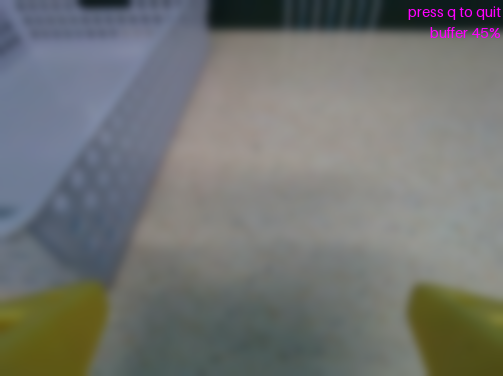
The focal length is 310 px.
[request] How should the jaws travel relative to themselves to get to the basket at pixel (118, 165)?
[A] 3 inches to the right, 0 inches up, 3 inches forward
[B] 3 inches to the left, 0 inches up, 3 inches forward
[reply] B
